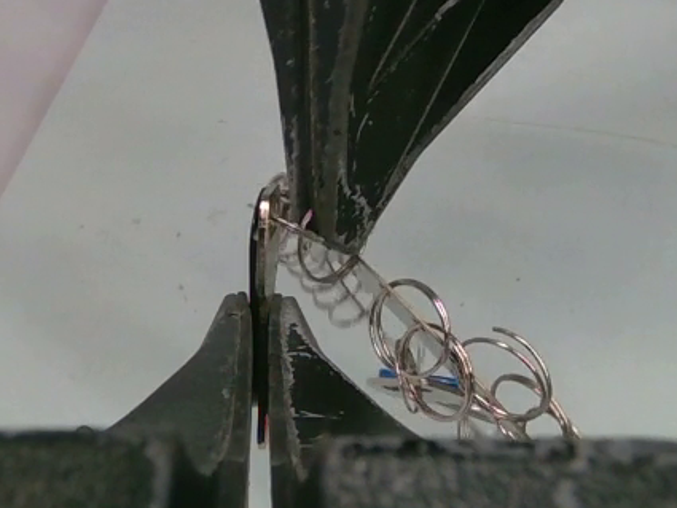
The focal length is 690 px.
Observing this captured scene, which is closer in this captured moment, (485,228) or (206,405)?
(206,405)

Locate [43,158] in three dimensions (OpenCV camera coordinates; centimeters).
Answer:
(-29.7, -9.6, 66.1)

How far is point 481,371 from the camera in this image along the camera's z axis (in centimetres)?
42.0

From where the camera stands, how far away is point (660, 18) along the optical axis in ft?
1.473

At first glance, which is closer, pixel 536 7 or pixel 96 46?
pixel 536 7

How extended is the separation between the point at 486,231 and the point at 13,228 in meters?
0.456

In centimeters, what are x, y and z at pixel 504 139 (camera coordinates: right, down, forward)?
(10.8, -7.6, 46.4)

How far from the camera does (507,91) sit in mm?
474

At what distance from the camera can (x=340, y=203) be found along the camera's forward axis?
0.149 m

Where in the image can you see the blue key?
[445, 381]

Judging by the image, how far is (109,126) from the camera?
25.02 inches

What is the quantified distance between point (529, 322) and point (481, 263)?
47 millimetres

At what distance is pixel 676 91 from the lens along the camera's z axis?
1.407ft

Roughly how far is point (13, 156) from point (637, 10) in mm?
577

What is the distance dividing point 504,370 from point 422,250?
0.093m

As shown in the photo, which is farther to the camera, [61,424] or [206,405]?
[61,424]

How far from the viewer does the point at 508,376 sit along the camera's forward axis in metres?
0.402

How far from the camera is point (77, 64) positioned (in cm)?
69.1
